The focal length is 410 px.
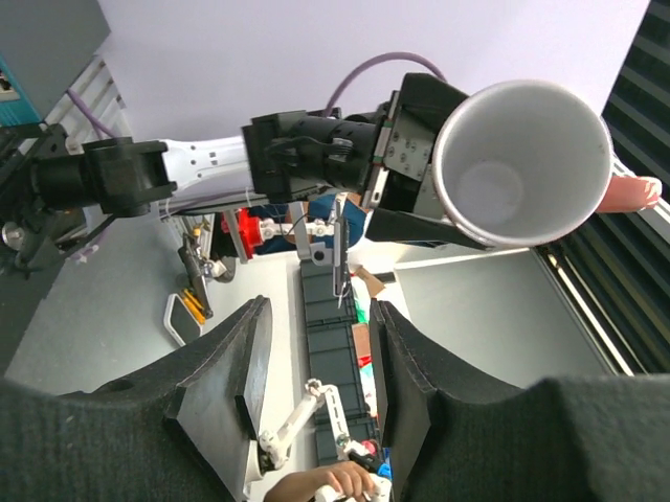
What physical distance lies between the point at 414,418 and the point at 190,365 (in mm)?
46

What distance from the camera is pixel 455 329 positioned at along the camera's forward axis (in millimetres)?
3203

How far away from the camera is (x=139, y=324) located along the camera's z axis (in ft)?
2.24

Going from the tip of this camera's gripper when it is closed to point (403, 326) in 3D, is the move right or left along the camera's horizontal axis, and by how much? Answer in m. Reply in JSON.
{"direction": "right", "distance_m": 0.024}

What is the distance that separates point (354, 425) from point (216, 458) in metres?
2.63

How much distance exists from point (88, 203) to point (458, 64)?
2.174ft

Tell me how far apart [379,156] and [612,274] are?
338.5 centimetres

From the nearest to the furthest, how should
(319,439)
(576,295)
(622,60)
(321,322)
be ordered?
(622,60) → (319,439) → (321,322) → (576,295)

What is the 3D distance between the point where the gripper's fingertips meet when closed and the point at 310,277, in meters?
3.06

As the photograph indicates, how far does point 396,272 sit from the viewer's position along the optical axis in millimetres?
3582

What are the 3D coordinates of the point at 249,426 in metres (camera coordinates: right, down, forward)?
(-0.026, 0.050, 0.119)

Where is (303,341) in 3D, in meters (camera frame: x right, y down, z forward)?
(-0.248, 0.596, 2.869)

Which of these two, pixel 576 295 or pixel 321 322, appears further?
pixel 576 295

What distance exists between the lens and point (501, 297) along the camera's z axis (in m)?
3.35

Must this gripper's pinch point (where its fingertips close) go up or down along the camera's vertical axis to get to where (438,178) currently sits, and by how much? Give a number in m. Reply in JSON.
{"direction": "up", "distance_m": 0.052}

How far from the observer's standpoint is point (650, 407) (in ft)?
0.10

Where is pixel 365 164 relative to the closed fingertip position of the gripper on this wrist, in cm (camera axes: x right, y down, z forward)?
(2.5, -8.1, 13.1)

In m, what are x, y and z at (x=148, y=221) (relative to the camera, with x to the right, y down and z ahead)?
(-0.363, -0.067, 0.778)

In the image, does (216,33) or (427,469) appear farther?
(216,33)

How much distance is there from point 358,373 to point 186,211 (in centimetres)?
208.8

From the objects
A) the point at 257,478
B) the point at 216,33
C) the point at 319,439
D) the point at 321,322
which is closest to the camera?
the point at 216,33

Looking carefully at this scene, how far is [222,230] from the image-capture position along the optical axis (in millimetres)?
1528

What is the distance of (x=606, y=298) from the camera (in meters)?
3.01

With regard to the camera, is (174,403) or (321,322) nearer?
(174,403)

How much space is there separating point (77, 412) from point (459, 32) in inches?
32.81

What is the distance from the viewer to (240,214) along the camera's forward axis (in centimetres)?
159.5

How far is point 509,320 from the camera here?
10.523 ft
